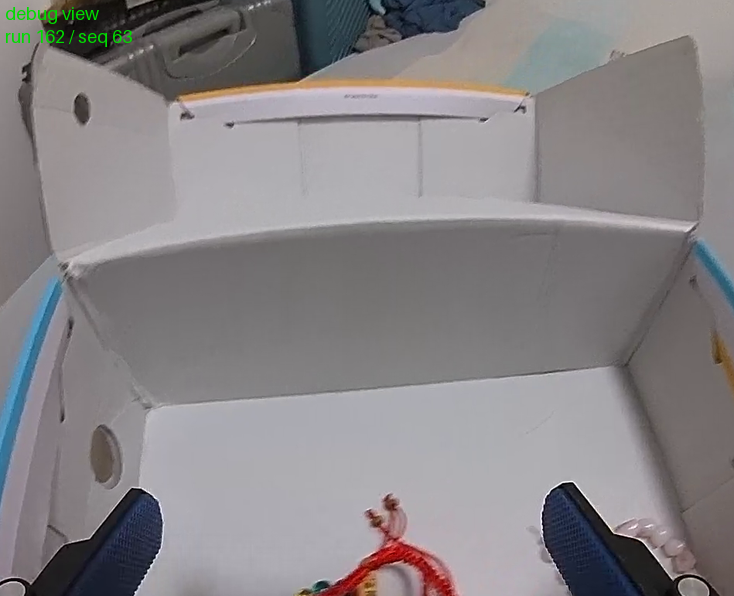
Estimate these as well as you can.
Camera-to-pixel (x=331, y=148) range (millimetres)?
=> 423 millimetres
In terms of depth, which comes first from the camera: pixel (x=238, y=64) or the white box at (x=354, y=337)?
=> the white box at (x=354, y=337)
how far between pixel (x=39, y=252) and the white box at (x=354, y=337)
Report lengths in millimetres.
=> 771 millimetres
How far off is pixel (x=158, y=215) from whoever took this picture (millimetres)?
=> 360 millimetres
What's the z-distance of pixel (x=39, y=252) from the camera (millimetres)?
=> 731 millimetres
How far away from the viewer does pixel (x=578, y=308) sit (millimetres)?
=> 261 millimetres
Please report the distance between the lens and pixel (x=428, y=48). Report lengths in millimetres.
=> 859 millimetres
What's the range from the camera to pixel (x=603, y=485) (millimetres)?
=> 243 millimetres
